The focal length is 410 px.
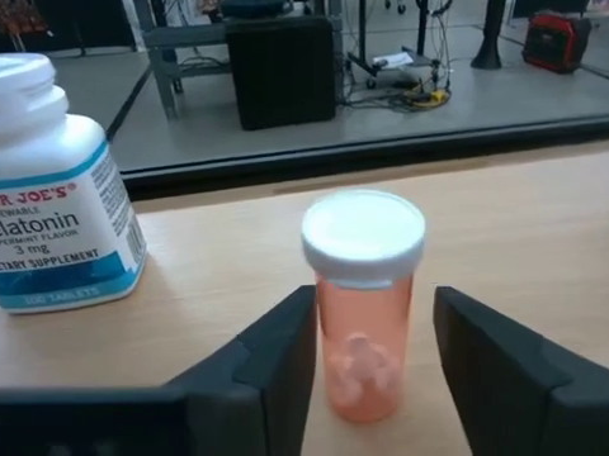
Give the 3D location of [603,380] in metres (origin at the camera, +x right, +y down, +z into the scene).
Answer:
(0.043, 0.022, 0.055)

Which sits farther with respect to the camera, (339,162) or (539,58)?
(539,58)

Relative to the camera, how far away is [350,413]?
114mm

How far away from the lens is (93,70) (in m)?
4.17

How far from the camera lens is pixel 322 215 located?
0.08 m

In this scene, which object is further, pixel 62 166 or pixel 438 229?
pixel 438 229

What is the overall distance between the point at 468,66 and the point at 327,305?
388.6 centimetres

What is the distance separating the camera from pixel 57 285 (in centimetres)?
15.6

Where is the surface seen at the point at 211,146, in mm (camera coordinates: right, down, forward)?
(-564, -501, 2579)

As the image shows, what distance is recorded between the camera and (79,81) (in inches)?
153.70

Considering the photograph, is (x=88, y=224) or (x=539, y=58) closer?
(x=88, y=224)

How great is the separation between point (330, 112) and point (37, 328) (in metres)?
2.77

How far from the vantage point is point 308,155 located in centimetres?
32.0

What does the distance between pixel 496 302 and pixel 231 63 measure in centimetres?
264.3

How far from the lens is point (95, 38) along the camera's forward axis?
4.33 metres

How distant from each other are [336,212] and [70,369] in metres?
0.12

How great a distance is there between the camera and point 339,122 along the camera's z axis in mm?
2743

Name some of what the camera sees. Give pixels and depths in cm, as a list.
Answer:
- white cap (364, 236): 7.8 cm
- white Melatonin bottle (33, 190): 13.4 cm
